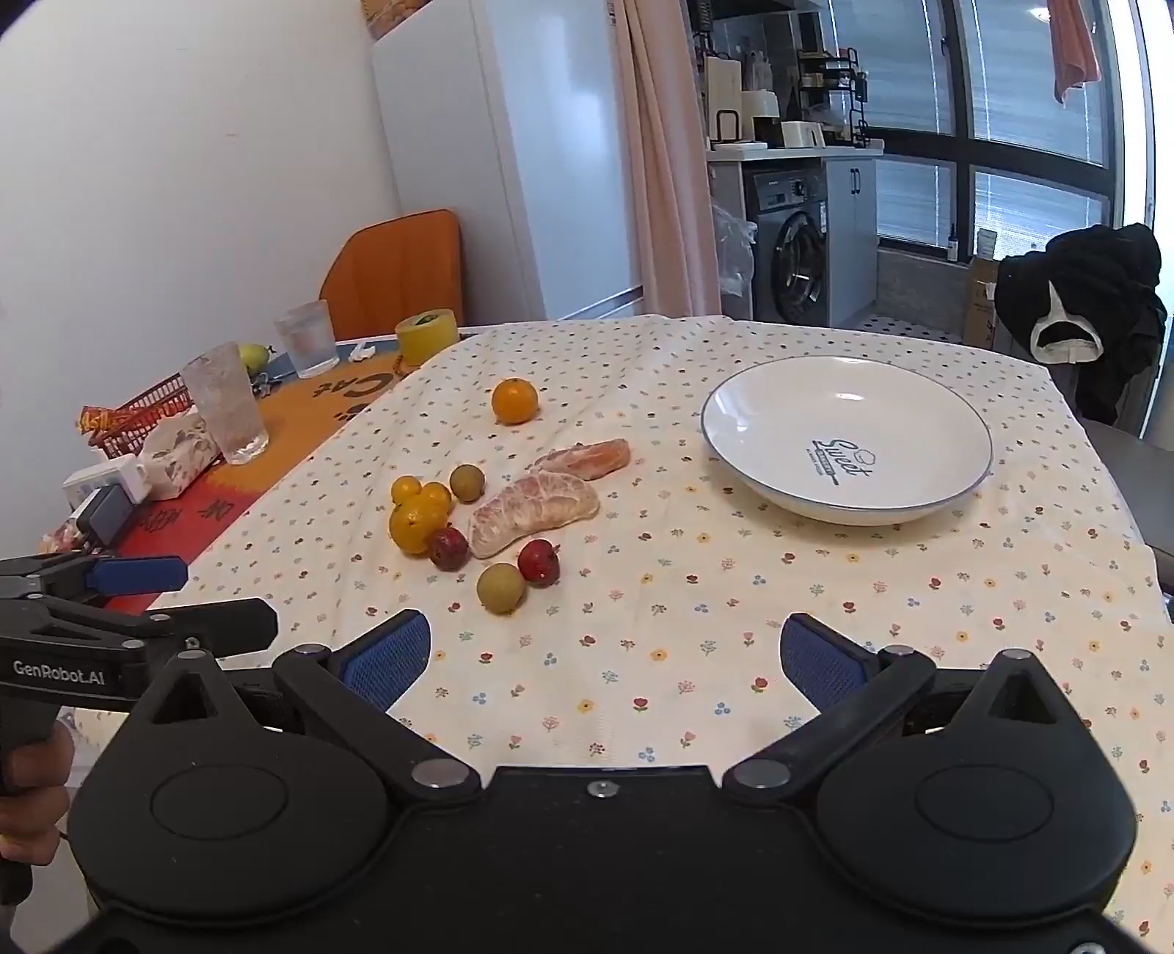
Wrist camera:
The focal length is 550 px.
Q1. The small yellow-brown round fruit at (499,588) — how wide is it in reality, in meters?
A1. 0.028 m or so.

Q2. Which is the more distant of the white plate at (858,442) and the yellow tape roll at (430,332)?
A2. The yellow tape roll is farther.

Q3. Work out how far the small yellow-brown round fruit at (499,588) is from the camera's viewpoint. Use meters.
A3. 0.291 m, roughly.

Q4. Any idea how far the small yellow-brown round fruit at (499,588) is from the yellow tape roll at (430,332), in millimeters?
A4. Looks like 459 mm.

